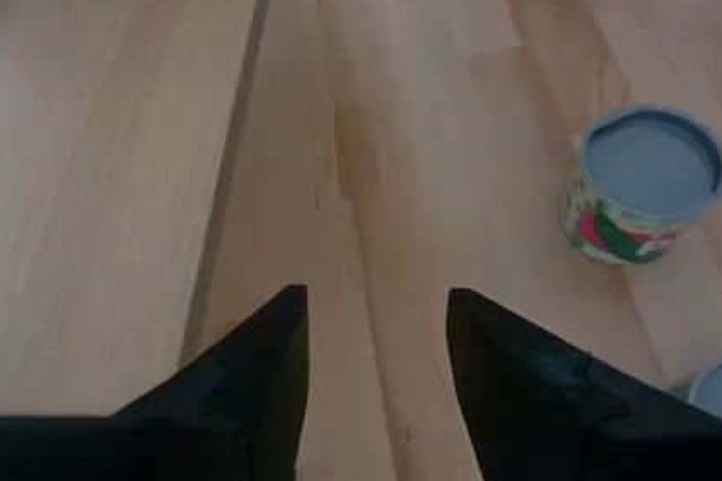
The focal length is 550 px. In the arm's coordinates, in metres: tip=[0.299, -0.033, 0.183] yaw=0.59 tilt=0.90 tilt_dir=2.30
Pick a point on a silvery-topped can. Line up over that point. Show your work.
Silvery-topped can: pixel (651, 176)
Going straight down, the gripper lands at: (431, 458)
Error right in the picture ≈ 0.117 m
Error up in the picture ≈ 0.113 m
Picture right, in the arm's axes = (cos(yaw), sin(yaw)) = (cos(0.59), sin(0.59)) = (0.831, 0.556)
Picture up, in the arm's axes = (-sin(yaw), cos(yaw)) = (-0.556, 0.831)
Move = error right × picture right + error up × picture up = 0.117 × (0.831, 0.556) + 0.113 × (-0.556, 0.831) = (0.034, 0.159) m
Target = tip + move = (0.299, -0.033) + (0.034, 0.159) = (0.333, 0.126) m
Distance to move = √(0.034² + 0.159²) = 0.163 m
Lined up to begin with (within 0.02 m)? 0.163 ≥ 0.02, so no
